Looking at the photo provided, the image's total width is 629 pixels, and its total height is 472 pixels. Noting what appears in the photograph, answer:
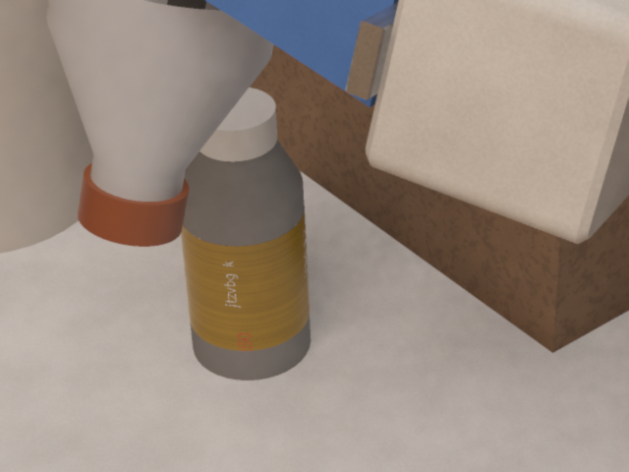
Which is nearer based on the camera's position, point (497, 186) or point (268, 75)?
point (497, 186)

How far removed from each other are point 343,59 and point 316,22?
1.1cm

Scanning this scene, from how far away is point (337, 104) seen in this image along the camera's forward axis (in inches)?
28.00

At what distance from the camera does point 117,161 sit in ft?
1.484

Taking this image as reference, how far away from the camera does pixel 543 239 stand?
627mm

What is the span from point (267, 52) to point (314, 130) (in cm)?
29.3

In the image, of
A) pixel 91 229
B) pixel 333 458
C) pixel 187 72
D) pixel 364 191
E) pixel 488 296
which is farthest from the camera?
pixel 364 191

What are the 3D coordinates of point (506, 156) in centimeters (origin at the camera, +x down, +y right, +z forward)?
(-1.7, 4.0, 34.8)

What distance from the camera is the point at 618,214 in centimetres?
63.5

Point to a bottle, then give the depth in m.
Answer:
(247, 248), 0.607 m

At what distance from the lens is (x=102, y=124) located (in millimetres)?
444

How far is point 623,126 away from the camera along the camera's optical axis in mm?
341

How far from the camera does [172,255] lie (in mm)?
712

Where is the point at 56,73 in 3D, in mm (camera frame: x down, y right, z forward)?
(-65, -104, 670)

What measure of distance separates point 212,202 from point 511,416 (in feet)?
0.451

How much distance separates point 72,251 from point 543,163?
1.320 ft

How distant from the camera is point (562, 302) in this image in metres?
0.639

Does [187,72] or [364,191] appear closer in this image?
[187,72]
